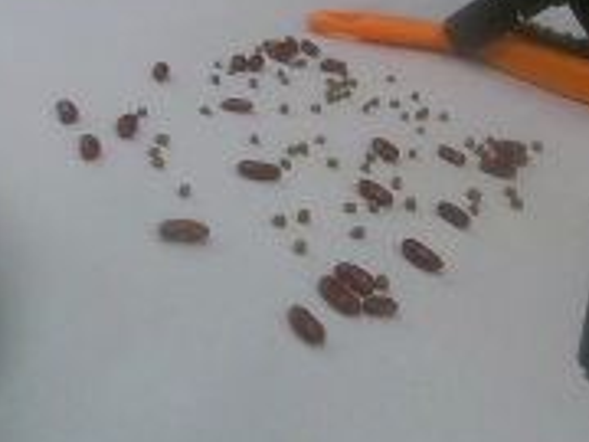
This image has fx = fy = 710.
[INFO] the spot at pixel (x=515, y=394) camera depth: 8.7 inches
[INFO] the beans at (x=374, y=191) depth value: 11.6 inches
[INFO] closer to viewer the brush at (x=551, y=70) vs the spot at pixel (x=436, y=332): the spot at pixel (x=436, y=332)
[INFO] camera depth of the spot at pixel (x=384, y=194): 11.6 inches
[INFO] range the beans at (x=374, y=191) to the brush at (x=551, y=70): 8.0 inches
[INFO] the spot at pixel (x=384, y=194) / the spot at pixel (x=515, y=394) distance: 3.9 inches
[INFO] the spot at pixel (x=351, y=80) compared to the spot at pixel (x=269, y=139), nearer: the spot at pixel (x=269, y=139)
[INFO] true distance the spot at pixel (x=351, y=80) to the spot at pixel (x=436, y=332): 7.6 inches
